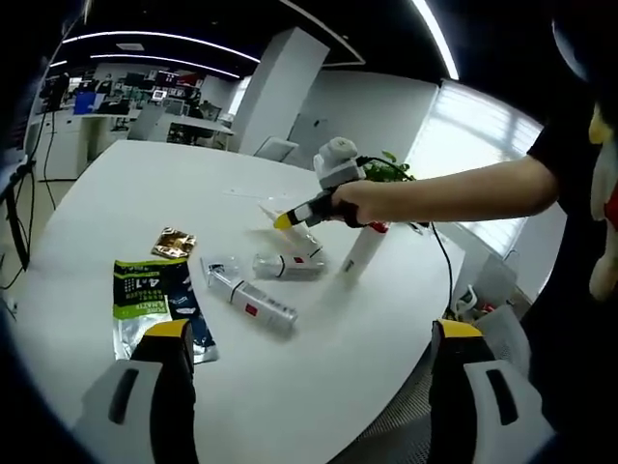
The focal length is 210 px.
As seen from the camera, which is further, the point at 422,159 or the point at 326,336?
the point at 422,159

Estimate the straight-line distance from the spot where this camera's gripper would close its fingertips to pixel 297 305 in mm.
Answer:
178

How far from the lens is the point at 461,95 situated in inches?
69.27

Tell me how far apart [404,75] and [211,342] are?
359.4cm

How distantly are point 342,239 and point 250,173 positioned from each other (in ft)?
1.534

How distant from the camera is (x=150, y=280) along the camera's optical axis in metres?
0.195

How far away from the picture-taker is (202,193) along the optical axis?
1.530 feet

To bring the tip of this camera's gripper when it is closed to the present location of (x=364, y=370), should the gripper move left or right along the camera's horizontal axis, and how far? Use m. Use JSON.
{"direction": "right", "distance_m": 0.071}

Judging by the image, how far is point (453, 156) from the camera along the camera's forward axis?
2.007m

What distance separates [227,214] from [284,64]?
2912 millimetres

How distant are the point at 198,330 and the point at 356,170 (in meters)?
0.306

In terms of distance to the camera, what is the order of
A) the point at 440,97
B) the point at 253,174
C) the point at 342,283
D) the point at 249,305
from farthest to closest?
the point at 440,97 > the point at 253,174 > the point at 342,283 > the point at 249,305

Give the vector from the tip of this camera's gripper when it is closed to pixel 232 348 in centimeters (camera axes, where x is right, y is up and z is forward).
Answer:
(-8.8, -7.9, 6.2)

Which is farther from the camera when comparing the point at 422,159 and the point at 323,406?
the point at 422,159

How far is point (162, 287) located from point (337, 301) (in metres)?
0.272

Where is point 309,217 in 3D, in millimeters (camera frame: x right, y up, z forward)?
(-7, 22, 337)

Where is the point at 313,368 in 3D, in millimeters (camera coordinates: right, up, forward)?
(0, -163, 203)

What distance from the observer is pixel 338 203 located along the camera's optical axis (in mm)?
316

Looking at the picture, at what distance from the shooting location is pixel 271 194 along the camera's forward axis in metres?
0.661

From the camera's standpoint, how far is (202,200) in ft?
1.432

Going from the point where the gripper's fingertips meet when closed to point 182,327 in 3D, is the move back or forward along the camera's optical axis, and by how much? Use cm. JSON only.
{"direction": "back", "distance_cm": 4.2}

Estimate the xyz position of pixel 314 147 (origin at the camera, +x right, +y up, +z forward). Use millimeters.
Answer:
(13, 1495, 3428)

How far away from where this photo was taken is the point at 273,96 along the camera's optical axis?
242.9 cm

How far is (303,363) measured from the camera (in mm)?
205

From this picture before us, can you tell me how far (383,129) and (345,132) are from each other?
2.218 feet

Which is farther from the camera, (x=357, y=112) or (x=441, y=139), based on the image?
(x=357, y=112)

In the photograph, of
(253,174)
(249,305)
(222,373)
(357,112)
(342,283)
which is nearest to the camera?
(222,373)
